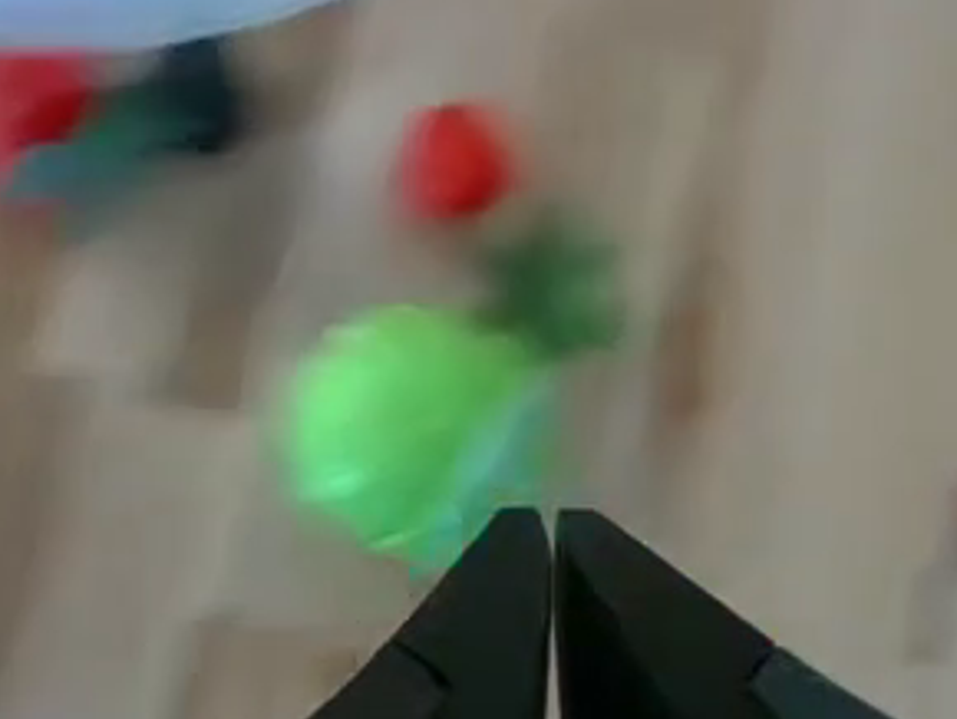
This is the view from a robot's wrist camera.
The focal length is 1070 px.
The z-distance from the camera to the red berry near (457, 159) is 22 cm.
